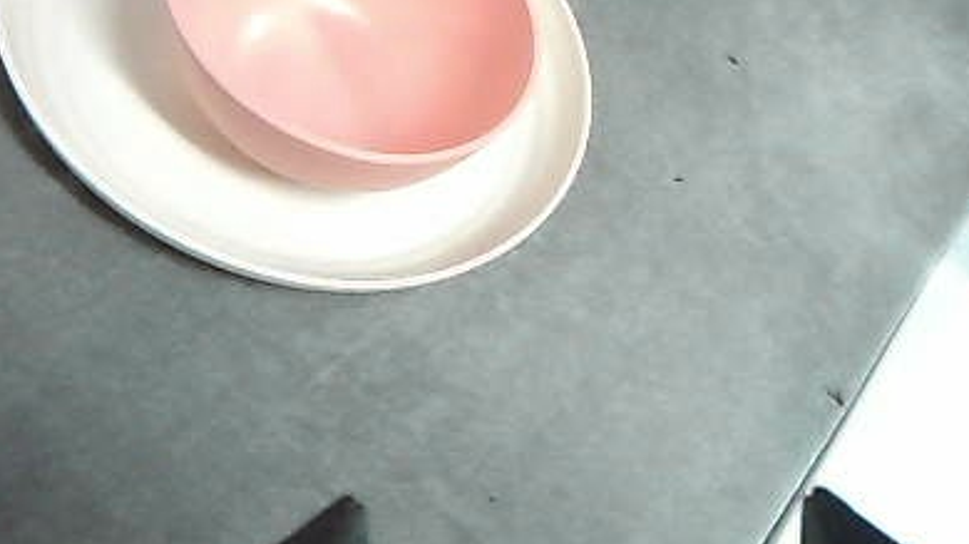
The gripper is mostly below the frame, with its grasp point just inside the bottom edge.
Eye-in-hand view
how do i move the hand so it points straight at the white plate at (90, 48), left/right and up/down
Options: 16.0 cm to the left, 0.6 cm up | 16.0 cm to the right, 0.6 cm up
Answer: 16.0 cm to the left, 0.6 cm up
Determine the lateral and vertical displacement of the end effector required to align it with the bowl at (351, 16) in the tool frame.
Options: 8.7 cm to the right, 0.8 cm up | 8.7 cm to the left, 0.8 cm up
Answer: 8.7 cm to the left, 0.8 cm up
